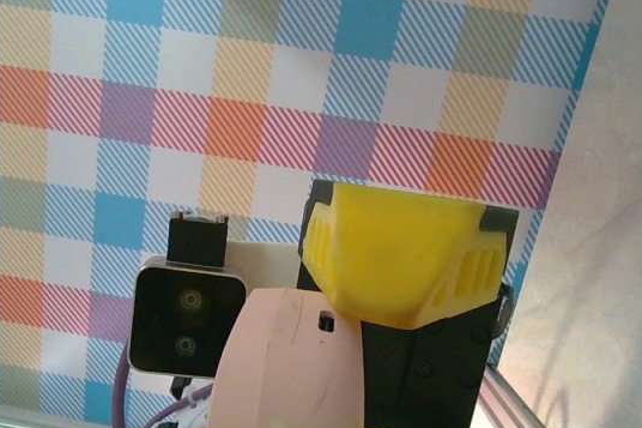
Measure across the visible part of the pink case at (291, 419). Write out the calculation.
Real size ~ 2.6 cm
Edge pixels: (209, 416), (363, 423)
Apparent size = sqrt((363 - 209)**2 + (423 - 416)**2) = 154 px
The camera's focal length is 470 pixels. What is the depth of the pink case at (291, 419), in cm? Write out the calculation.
Distance = focal length * real size / apparent size = 470 * 2.6 / 154 = 7.9 cm
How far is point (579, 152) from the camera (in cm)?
60.2
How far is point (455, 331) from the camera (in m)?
0.166
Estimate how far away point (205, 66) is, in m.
0.718
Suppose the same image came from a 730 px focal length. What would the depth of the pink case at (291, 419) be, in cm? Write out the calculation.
Distance = focal length * real size / apparent size = 730 * 2.6 / 154 = 12.3 cm
